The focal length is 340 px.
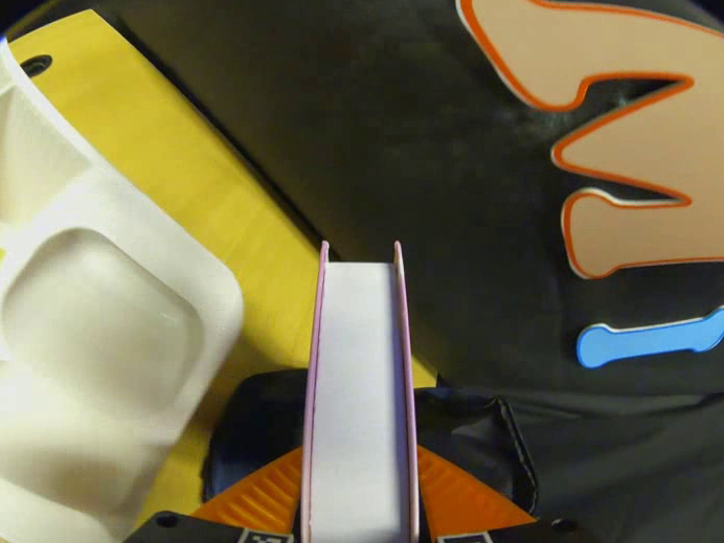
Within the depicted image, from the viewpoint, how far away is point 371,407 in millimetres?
100

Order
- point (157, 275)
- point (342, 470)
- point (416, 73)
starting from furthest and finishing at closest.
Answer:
1. point (416, 73)
2. point (157, 275)
3. point (342, 470)

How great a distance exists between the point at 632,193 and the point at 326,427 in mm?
309

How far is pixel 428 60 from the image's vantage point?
0.667 ft

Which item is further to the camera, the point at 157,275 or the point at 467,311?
the point at 467,311

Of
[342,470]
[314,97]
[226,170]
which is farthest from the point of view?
[226,170]

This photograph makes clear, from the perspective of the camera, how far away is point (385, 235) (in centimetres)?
40.6

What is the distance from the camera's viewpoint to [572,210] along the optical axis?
0.264 meters

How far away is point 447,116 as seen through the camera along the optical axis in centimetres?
24.1

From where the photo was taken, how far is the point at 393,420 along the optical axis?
0.319 ft

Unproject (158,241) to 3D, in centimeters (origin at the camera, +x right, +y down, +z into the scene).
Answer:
(-9.2, -1.8, 13.2)

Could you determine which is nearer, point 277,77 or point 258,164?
point 277,77

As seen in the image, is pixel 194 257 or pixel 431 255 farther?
pixel 431 255

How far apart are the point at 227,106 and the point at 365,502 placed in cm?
40.2

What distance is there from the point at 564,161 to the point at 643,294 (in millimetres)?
242

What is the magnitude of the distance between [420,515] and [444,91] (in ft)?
0.949

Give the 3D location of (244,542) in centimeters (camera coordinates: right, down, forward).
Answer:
(-3.0, 7.3, 5.2)

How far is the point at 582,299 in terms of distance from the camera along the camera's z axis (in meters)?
0.362

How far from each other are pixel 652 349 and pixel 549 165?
1.391 ft

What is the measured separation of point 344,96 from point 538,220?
222 millimetres

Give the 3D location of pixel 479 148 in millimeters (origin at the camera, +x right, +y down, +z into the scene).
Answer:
(98, -121, 255)

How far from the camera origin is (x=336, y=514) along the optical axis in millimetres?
72

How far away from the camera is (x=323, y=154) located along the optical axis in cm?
33.0
